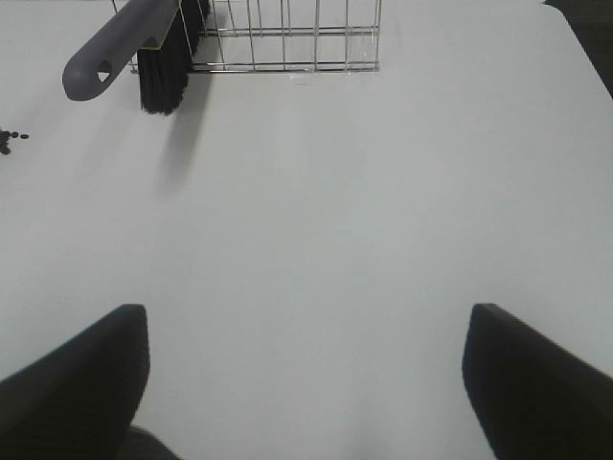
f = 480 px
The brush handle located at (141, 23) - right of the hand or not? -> No
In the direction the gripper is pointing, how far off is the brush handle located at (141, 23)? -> 37.4 centimetres
